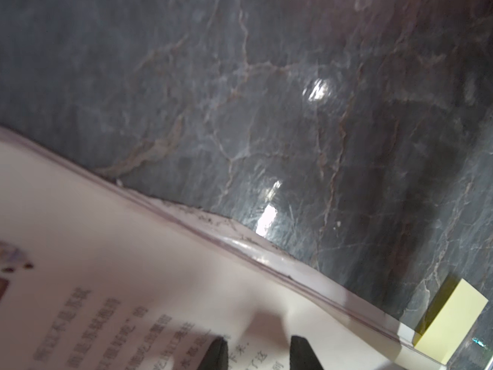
- For the fingertips, which is closer: the yellow sticky note at column 457, row 305 or the page at column 68, row 305?
- the page
